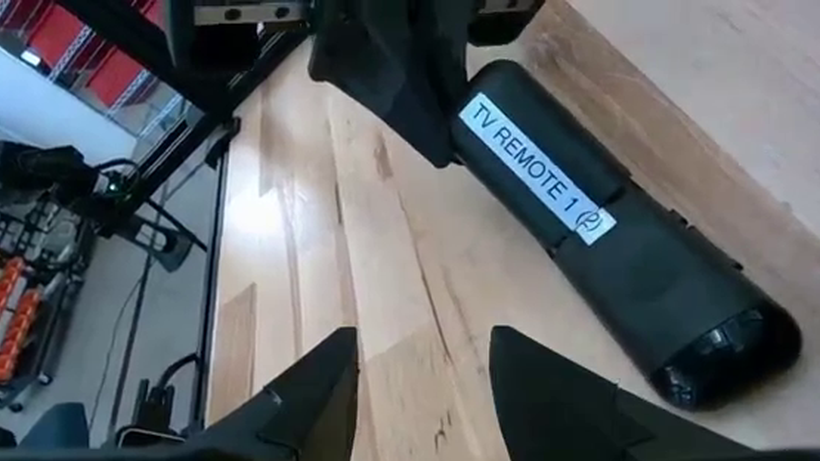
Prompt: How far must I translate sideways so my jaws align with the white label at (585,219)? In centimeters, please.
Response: right 5.4 cm

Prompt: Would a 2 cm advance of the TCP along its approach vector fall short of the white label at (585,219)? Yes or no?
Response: yes

